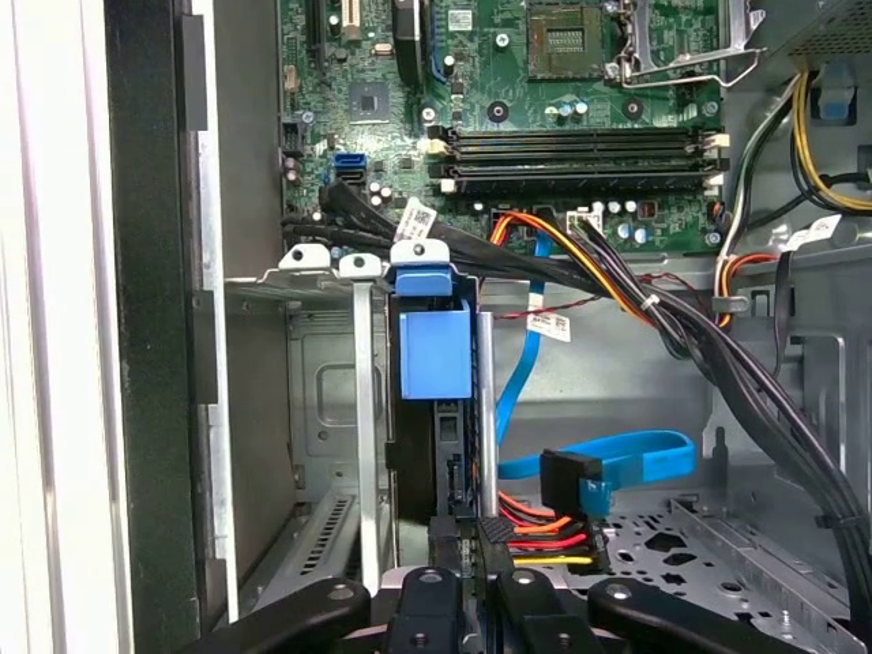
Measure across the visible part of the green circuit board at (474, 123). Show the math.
Actual span: about 21.2 cm
Edges: (282, 119), (666, 127)
Span in pixels = sqrt((666 - 282)^2 + (127 - 119)^2) = 384 px
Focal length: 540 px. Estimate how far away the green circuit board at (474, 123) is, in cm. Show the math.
Distance from the camera = focal length * actual span / span in pixels = 540 * 21.2 / 384 = 29.8 cm
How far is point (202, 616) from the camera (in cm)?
14.9
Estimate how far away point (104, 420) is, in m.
0.32
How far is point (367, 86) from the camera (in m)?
0.30
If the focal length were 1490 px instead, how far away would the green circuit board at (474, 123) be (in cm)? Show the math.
Distance from the camera = focal length * actual span / span in pixels = 1490 * 21.2 / 384 = 82.3 cm
